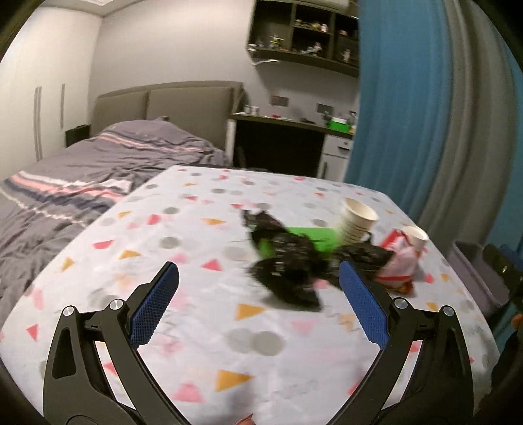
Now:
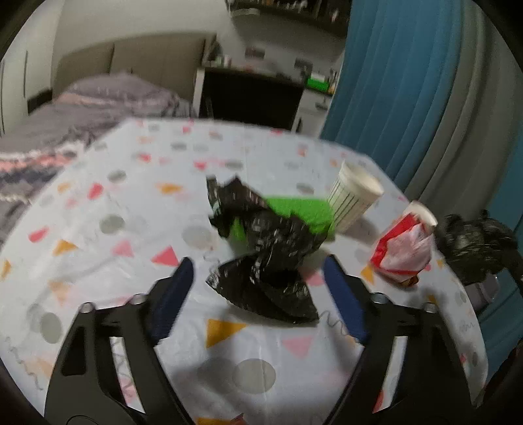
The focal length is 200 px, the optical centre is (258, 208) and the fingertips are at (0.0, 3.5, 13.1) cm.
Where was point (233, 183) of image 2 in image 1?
[261, 214]
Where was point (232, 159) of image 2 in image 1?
[263, 202]
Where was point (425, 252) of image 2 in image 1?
[411, 258]
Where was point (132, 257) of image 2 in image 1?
[186, 263]
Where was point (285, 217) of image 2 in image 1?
[295, 237]
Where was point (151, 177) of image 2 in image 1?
[198, 213]
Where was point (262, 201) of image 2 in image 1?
[282, 227]
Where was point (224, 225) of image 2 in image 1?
[254, 243]
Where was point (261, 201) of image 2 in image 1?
[281, 226]
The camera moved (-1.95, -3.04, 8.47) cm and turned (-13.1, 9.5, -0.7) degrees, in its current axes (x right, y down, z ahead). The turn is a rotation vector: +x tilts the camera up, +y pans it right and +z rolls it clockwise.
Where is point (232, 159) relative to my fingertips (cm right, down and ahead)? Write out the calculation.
Same point in image 1: (263, 202)
Lens distortion: small
Corrected for the turn = (263, 202) rotated by (13.1, -9.5, 0.7) degrees = (229, 155)
Shift in y = 155 - 159 = -4 px, too small to triangulate
Estimated depth ~ 35.5 cm
Right of the camera ~ -4.7 cm
Down from the camera ~ -9.1 cm
From the fingertips = (right, down, depth) - fingertips = (-4.7, -9.1, 35.5) - (0.0, 3.5, 13.1) = (-4.7, -12.6, 22.4) cm
Between the fingers? no
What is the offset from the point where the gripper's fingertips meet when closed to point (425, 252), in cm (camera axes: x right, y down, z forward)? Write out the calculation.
Same point in image 1: (411, 258)
Lens distortion: too large to triangulate
Estimated depth ~ 16.1 cm
Right of the camera ~ 18.6 cm
Down from the camera ~ 4.9 cm
From the fingertips = (right, down, depth) - fingertips = (18.6, 4.9, 16.1) - (0.0, 3.5, 13.1) = (18.6, 1.4, 3.0) cm
Between the fingers? no
